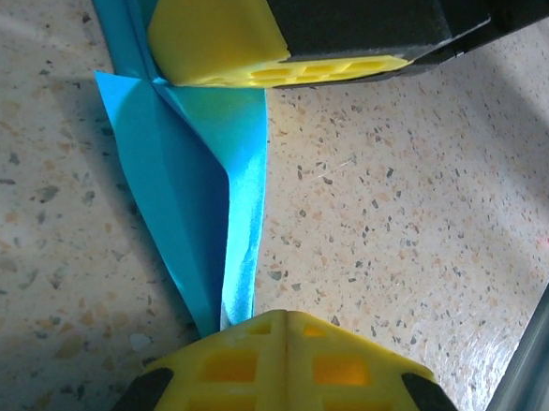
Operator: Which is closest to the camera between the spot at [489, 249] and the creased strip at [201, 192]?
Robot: The creased strip at [201, 192].
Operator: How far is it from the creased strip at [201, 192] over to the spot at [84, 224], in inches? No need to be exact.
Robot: ~1in.
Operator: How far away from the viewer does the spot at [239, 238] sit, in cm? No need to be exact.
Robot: ~10cm.
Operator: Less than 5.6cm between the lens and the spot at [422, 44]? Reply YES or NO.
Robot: NO.
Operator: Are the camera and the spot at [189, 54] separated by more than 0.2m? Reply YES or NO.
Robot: NO.
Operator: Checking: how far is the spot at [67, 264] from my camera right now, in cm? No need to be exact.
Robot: ~8cm.
